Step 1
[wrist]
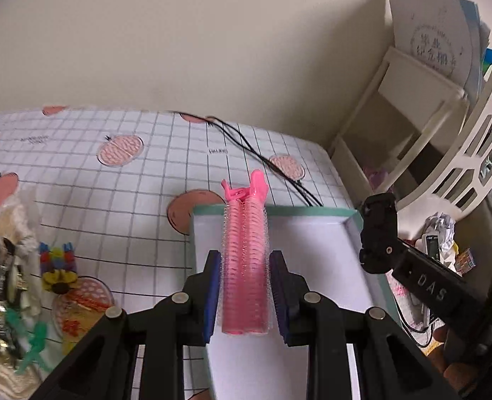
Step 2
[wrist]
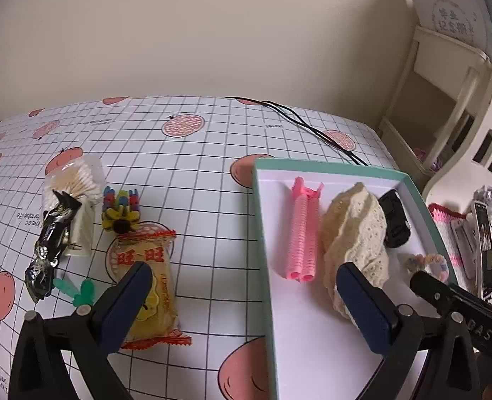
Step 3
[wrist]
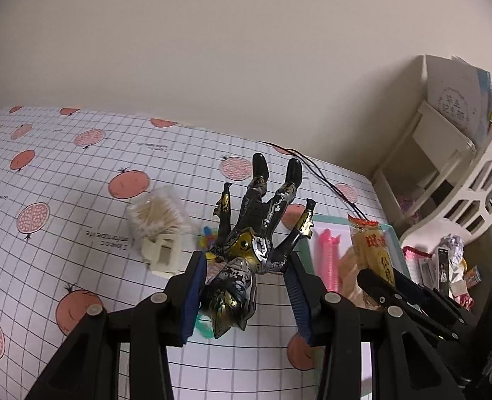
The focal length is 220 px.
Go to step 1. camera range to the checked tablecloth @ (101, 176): 226 millimeters
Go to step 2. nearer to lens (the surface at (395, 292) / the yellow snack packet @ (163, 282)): The yellow snack packet @ (163, 282)
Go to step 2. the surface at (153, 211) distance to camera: 208 millimeters
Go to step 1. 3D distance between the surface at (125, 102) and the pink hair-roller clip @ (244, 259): 438 millimeters
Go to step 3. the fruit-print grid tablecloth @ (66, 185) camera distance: 277 millimeters
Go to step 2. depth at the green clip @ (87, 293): 134 millimeters
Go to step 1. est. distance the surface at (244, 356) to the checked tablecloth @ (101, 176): 253 millimeters
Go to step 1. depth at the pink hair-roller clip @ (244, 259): 111 millimeters
